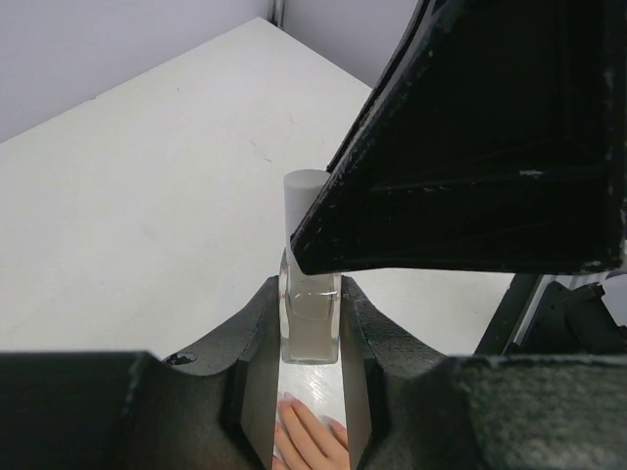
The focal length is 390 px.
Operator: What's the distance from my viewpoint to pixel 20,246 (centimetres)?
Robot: approximately 47.6cm
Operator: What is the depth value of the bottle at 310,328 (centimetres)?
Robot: approximately 12.8cm
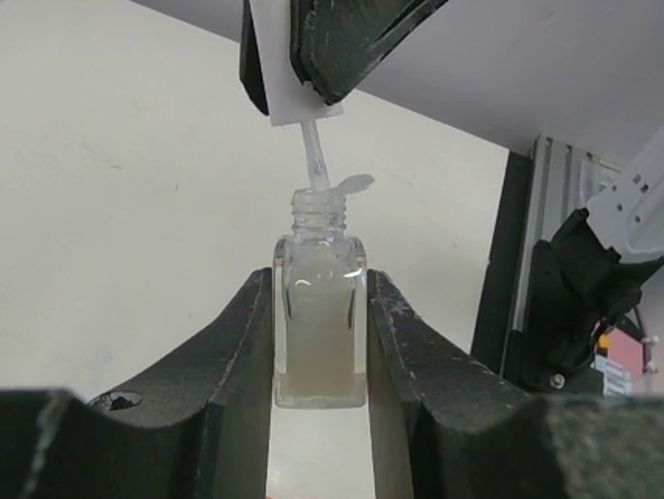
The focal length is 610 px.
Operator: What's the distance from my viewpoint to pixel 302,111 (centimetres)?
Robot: approximately 13.0cm
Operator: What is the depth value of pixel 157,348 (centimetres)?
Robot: approximately 53.5cm
